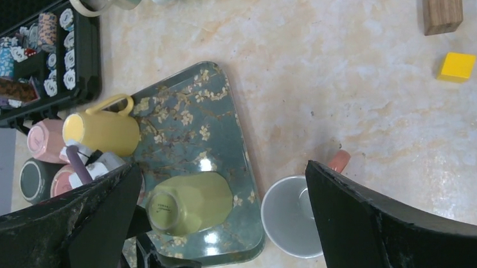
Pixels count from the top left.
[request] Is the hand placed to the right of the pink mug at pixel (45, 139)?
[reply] Yes
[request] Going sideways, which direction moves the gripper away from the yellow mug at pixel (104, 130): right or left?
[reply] Right
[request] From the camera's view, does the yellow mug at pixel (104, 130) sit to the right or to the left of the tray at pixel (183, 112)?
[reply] Left
